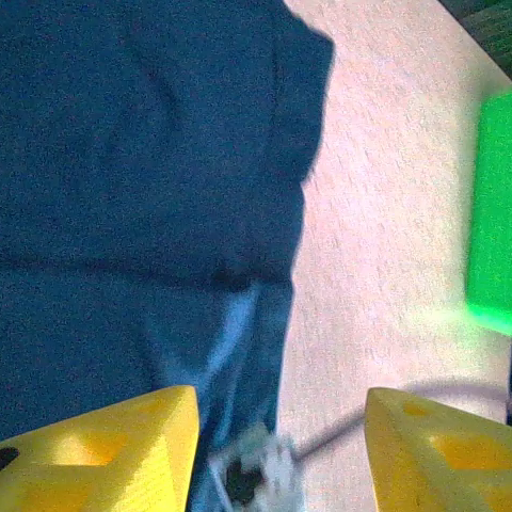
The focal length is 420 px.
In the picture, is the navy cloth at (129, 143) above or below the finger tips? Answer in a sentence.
In the picture, the navy cloth at (129, 143) is above the finger tips.
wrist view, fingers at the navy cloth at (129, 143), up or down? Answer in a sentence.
Head up to aim at the navy cloth at (129, 143).
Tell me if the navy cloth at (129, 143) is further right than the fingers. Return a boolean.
false
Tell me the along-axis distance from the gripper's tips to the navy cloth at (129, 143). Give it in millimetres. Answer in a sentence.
That'd be 179 mm.
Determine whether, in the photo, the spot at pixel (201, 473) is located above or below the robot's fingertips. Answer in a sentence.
The spot at pixel (201, 473) appears below the robot's fingertips in the photo.
